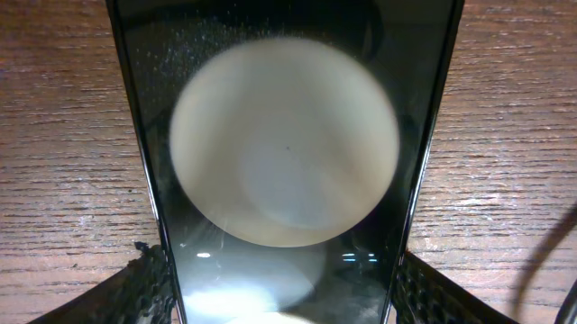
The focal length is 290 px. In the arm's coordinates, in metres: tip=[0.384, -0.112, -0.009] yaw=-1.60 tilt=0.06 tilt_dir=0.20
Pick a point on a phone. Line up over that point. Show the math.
Phone: at (319, 283)
Where the gripper would land: (286, 265)
Gap right in the image: about 0.010 m
Gap up in the image: about -0.001 m
Image right, in the arm's axes = (cos(yaw), sin(yaw)) = (cos(-1.60), sin(-1.60)) = (-0.029, -1.000)
Image up, in the arm's axes = (-sin(yaw), cos(yaw)) = (1.000, -0.029)
Move = gap right * image right + gap up * image up = 0.010 * (-0.029, -1.000) + (-0.001) * (1.000, -0.029) = (-0.001, -0.010) m
New position = tip + move = (0.384, -0.112) + (-0.001, -0.010) = (0.383, -0.122) m
Length of the move = sqrt((-0.001)^2 + (-0.010)^2) = 0.010 m
Lined up already (within 0.02 m)? 0.010 < 0.02, so yes
